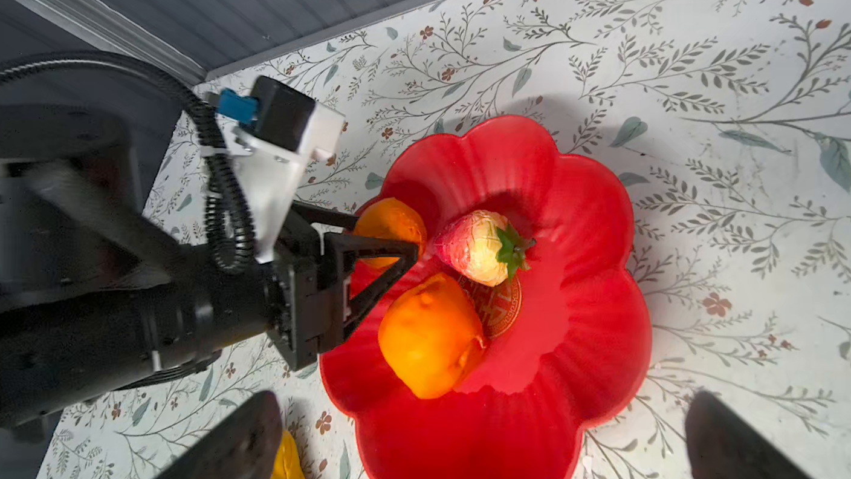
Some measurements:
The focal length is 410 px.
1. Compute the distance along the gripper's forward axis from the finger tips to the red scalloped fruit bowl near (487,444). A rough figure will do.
Approx. 10 centimeters.
